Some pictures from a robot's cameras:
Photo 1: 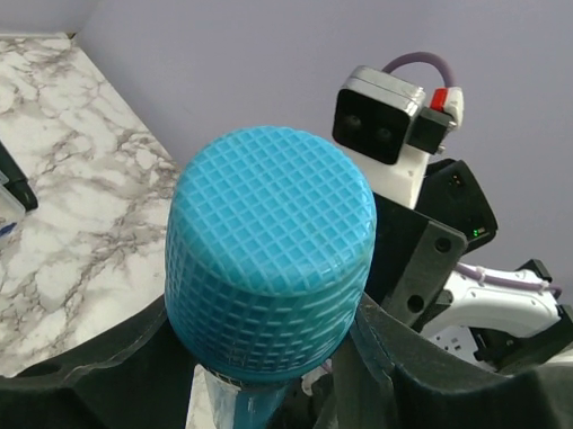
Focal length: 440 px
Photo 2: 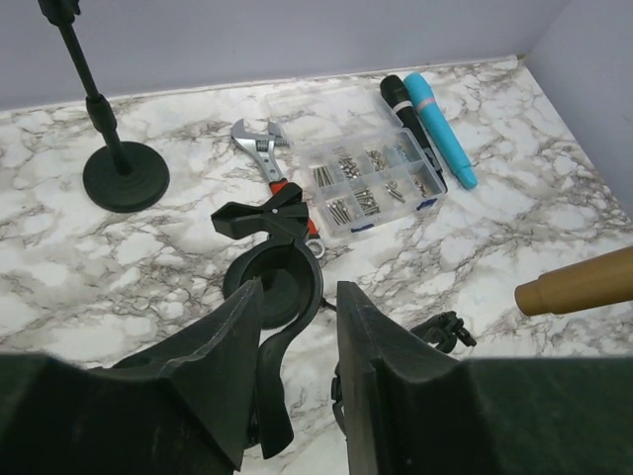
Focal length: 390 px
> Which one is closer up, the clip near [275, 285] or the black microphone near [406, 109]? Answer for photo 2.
The clip
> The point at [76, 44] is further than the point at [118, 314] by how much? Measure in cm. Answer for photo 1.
About 27.0 cm
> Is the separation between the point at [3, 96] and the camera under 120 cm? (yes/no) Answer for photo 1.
Yes
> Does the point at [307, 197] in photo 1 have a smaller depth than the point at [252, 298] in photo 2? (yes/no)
Yes
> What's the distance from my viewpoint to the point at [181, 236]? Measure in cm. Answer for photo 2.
About 52.3 cm
